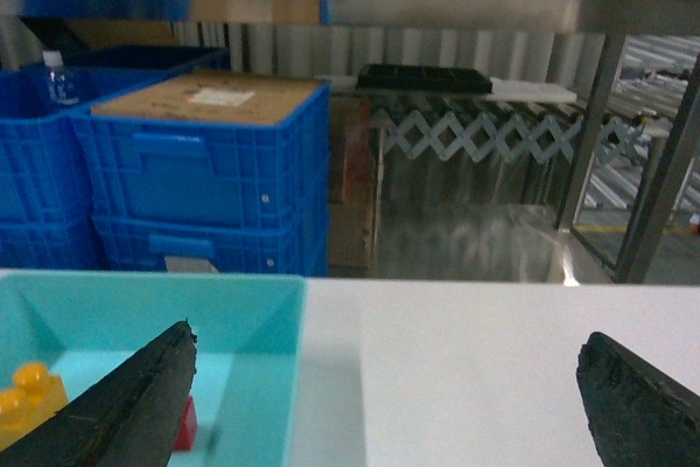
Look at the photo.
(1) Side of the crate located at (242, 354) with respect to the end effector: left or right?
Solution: left
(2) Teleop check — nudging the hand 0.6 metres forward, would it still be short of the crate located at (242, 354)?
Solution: no
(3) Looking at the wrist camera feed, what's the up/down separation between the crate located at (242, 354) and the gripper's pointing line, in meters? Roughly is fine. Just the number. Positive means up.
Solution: -0.30
